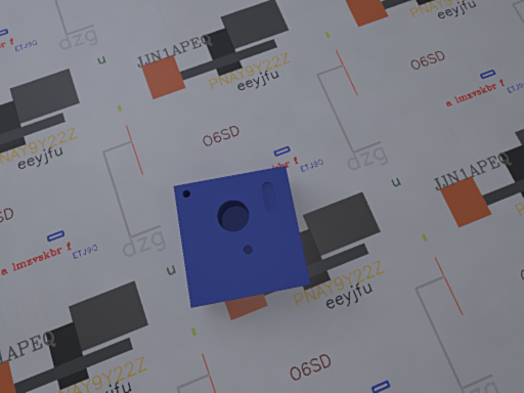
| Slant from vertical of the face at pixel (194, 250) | 90 degrees |
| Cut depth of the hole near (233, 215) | 0.036 m |
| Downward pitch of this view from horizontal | 79 degrees |
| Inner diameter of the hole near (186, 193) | 0.007 m |
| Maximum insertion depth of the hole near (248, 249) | 0.006 m |
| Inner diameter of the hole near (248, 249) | 0.008 m |
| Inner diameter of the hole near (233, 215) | 0.029 m |
